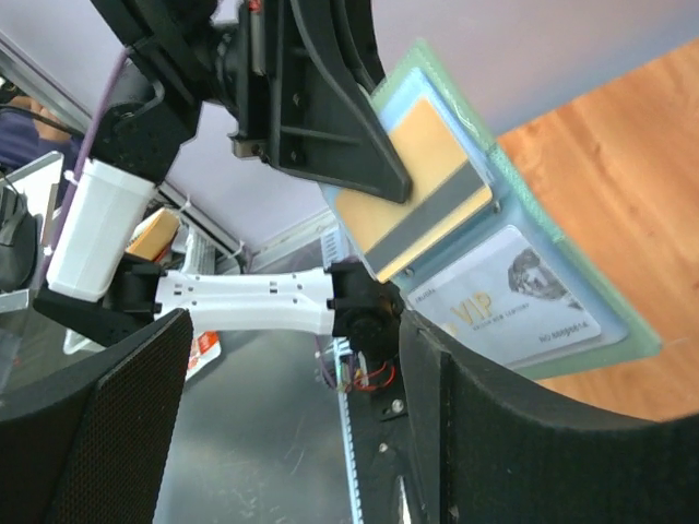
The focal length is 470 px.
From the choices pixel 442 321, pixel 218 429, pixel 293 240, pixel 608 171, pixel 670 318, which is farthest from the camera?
pixel 293 240

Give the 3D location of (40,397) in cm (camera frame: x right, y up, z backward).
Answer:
(-5.1, -2.3, -7.4)

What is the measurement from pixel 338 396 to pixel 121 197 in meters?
0.39

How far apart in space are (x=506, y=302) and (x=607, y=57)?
64.2cm

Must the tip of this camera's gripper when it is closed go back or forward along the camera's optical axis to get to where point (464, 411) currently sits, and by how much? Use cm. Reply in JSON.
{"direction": "back", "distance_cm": 6.2}

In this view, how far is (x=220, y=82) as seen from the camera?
0.946 feet

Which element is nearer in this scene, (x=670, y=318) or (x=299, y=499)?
(x=670, y=318)

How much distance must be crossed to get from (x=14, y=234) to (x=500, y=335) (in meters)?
0.55

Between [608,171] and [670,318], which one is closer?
[670,318]

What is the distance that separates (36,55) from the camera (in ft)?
1.91

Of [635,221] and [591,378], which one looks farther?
[635,221]

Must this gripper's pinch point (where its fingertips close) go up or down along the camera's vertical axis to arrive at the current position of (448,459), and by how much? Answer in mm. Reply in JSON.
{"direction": "down", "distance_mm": 21}

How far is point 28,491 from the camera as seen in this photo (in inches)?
2.38

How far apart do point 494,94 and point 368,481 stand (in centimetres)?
56.7

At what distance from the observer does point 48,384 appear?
0.08 meters

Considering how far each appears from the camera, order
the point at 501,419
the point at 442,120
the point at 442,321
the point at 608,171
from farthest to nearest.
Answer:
1. the point at 608,171
2. the point at 442,321
3. the point at 442,120
4. the point at 501,419

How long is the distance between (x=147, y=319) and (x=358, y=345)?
236 millimetres

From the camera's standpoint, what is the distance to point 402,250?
236 millimetres

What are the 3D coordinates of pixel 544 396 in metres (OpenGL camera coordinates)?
(0.034, -0.023, -0.084)

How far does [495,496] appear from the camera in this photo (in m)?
0.07

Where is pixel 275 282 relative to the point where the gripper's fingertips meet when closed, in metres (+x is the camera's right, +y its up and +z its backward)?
(-0.066, -0.004, -0.373)

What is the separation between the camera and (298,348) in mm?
706

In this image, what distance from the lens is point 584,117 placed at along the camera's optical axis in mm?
676

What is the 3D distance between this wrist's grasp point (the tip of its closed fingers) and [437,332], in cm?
4.7

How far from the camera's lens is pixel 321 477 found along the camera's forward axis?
57.4cm

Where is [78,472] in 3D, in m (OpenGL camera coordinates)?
(-0.044, -0.034, -0.073)

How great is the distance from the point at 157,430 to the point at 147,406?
0.01 meters
